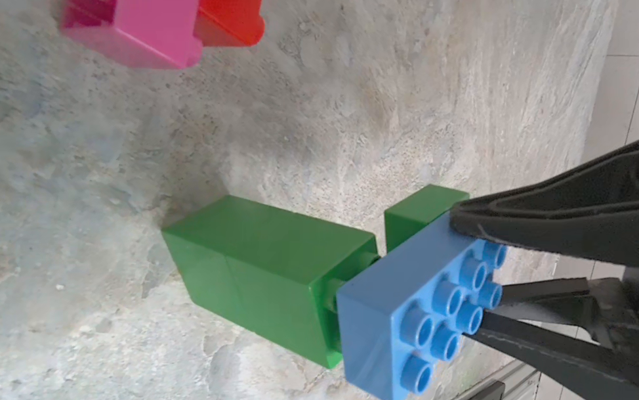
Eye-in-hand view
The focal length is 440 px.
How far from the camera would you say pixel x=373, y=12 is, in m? roughly 0.235 m
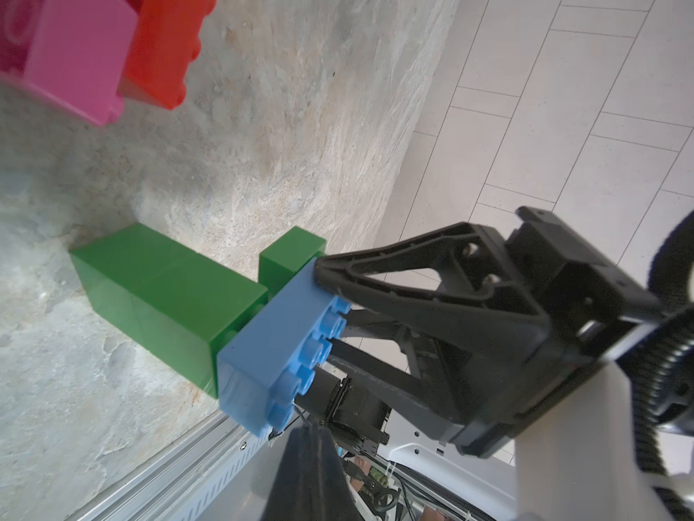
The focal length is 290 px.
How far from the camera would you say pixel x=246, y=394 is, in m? roughly 0.087 m
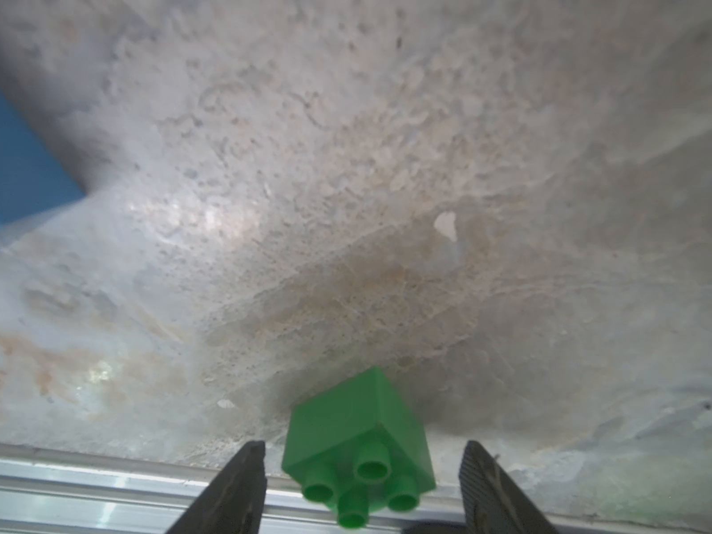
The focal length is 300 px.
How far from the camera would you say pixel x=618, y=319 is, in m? roughly 0.080 m
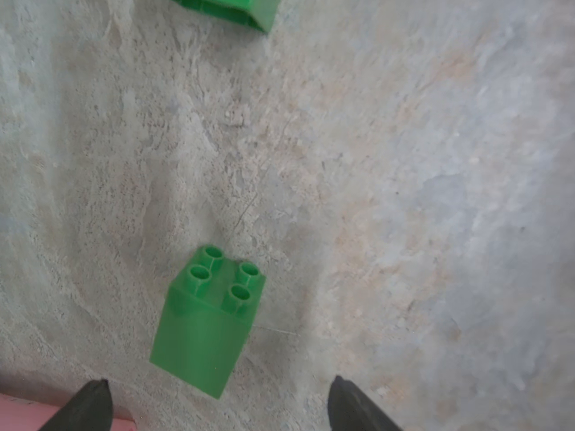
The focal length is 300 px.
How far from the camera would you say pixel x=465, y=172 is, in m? roughly 0.107 m
